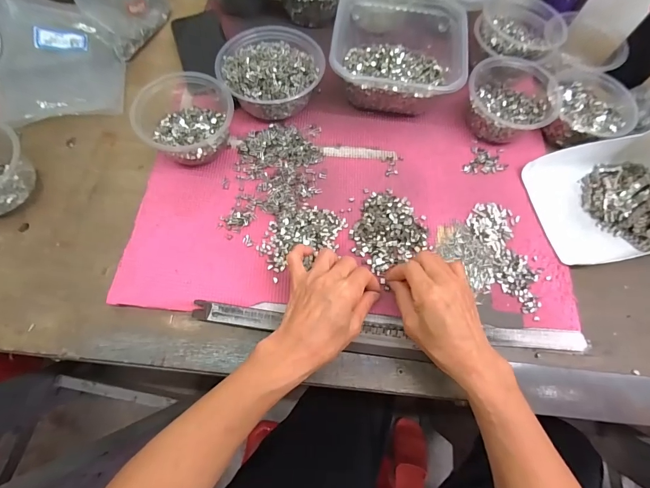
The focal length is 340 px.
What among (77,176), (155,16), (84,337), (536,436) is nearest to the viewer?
(536,436)

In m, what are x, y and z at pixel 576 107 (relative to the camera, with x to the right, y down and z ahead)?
(0.354, -0.192, 0.484)

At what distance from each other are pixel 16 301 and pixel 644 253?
73.1cm

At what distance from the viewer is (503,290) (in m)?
0.398

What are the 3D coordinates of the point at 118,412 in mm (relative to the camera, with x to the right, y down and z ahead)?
(-504, 411, 837)

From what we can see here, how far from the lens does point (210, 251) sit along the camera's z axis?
0.404 metres

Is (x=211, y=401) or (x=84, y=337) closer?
(x=211, y=401)

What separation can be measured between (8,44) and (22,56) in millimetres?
23

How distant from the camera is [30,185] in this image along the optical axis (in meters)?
0.427

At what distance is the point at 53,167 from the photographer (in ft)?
1.467

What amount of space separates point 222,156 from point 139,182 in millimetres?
113

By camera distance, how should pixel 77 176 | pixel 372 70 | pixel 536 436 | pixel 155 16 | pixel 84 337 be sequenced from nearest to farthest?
pixel 536 436 < pixel 84 337 < pixel 77 176 < pixel 372 70 < pixel 155 16

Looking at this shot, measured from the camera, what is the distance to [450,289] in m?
0.323

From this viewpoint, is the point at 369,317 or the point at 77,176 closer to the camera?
the point at 369,317

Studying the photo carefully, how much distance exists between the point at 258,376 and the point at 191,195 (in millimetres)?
245

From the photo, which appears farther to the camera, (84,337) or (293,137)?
(293,137)

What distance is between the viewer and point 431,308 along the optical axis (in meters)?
0.316

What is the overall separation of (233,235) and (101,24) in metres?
0.372

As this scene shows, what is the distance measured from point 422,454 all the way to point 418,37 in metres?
0.993

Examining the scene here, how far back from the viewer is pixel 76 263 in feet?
1.334

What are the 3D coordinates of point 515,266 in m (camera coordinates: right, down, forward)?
(0.226, 0.027, 0.407)

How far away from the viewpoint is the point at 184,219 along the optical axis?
1.370 ft

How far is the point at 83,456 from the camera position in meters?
0.501
